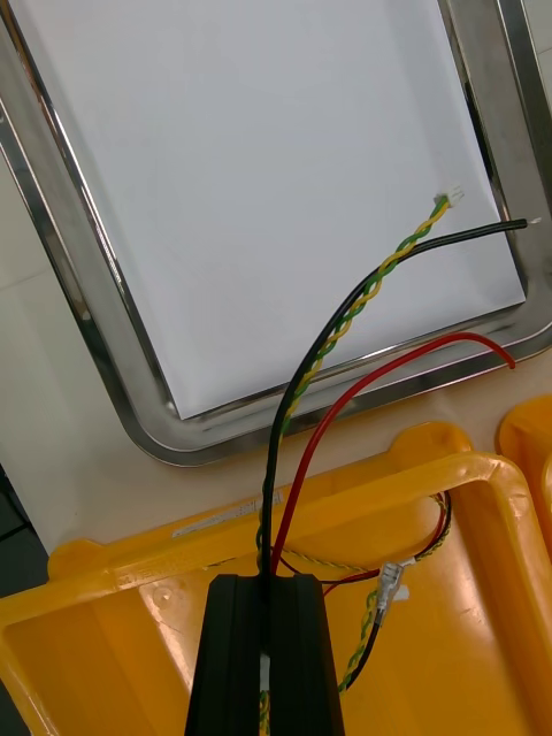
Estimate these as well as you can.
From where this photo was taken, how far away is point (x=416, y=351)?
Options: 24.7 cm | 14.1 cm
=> 24.7 cm
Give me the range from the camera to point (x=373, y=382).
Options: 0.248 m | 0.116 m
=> 0.248 m
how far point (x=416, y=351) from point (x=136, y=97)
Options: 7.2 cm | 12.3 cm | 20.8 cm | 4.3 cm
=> 20.8 cm
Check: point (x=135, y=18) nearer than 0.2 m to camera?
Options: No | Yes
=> No
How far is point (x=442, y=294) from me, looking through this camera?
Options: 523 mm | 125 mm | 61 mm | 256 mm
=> 256 mm
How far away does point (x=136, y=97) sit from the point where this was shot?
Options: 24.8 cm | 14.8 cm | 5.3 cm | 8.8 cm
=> 24.8 cm
